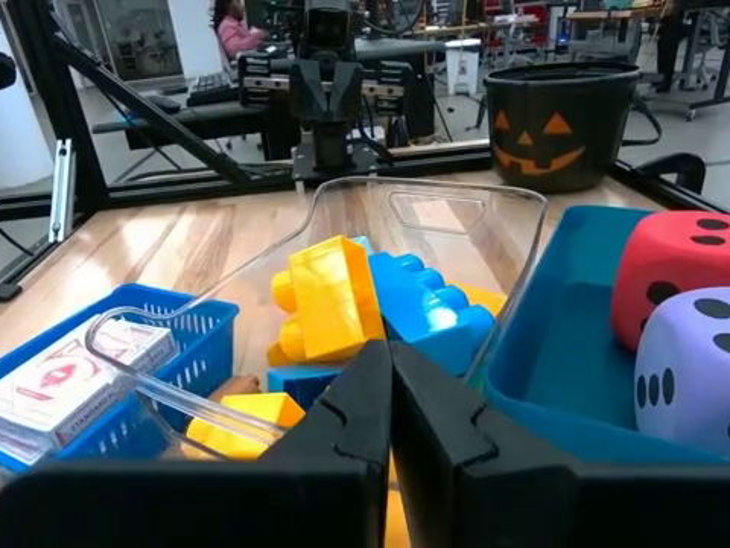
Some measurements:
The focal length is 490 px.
Distance of point 90,187 relative to point 123,452, in mm? -> Approx. 580 mm.
I want to know how far point 123,452 is from the camera. (Unit: mm) -> Approx. 255 mm.
How far do you reckon point 113,121 is from point 78,181, in mm? -> Approx. 448 mm.
Find the distance between point 90,187 and the camera. (Unit: mm) -> Approx. 712 mm.
Does point 113,121 fall at a range of less than 600 mm from the camera? -> No.
Not the pixel distance, the real one: how far is point 114,137 from point 262,296, in mm? -> Approx. 872 mm.
camera to point 114,137 distance pls
(Unit: mm) -> Approx. 1106 mm.
is point 262,296 behind point 355,299 depth-wise -> Yes.
